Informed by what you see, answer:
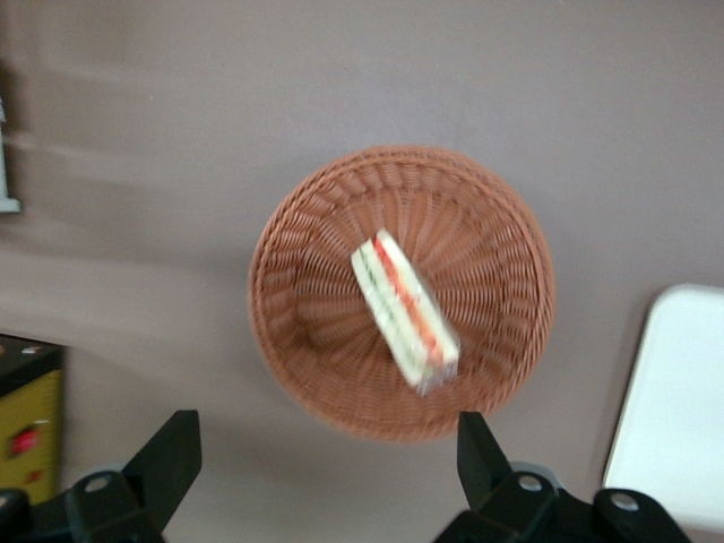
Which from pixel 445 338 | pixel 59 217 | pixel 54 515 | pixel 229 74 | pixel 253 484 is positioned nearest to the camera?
pixel 54 515

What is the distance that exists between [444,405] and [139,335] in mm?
349

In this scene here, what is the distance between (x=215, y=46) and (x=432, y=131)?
235 mm

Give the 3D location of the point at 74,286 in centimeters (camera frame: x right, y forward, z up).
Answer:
(-32.8, 49.1, -1.1)

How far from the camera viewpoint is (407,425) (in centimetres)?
45.4

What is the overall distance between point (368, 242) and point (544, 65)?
246 millimetres

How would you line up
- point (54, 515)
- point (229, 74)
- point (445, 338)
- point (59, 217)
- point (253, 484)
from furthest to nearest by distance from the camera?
point (253, 484)
point (59, 217)
point (229, 74)
point (445, 338)
point (54, 515)

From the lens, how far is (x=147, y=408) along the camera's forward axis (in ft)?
1.69

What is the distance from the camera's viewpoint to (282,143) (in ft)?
1.49

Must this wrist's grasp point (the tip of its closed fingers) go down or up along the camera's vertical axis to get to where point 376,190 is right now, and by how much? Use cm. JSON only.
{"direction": "up", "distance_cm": 13.9}

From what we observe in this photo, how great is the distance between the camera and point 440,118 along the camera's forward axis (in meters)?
0.44

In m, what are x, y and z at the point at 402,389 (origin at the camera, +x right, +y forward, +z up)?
(0.040, 0.479, -0.123)

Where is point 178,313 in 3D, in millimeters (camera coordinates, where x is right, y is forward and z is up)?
(-210, 492, -41)

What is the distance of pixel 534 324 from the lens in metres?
0.42

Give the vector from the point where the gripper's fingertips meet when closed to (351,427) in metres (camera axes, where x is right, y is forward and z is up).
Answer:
(-0.002, 0.287, -0.101)

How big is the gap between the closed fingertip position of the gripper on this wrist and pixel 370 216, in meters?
0.31

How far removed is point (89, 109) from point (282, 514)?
0.51 metres

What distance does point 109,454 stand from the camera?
528 mm

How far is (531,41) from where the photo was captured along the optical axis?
0.42m

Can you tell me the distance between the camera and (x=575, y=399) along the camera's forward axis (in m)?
0.49

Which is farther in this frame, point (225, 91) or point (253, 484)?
point (253, 484)

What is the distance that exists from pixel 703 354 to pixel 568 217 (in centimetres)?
21.4

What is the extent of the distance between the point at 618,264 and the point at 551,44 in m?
0.23

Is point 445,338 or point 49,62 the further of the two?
point 49,62

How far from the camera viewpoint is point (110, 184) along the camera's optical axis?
469mm

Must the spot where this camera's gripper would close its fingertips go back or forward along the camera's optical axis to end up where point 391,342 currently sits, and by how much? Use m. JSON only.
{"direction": "forward", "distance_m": 0.210}

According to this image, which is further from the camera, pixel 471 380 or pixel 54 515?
pixel 471 380
